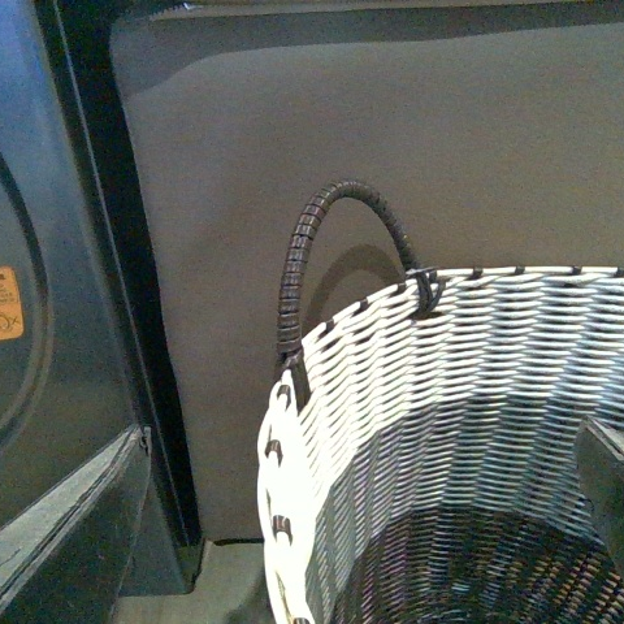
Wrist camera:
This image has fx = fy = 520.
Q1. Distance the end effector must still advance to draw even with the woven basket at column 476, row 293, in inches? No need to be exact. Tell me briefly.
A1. 10 inches along the approach axis.

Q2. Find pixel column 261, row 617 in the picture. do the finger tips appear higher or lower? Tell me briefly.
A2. In the picture, the finger tips appear higher than pixel column 261, row 617.

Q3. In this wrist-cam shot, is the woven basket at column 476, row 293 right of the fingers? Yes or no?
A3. Yes

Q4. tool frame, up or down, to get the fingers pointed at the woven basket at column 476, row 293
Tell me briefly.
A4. You'd move down.

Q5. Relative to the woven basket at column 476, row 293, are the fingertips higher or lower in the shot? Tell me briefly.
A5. In the shot, the fingertips appear lower than the woven basket at column 476, row 293.

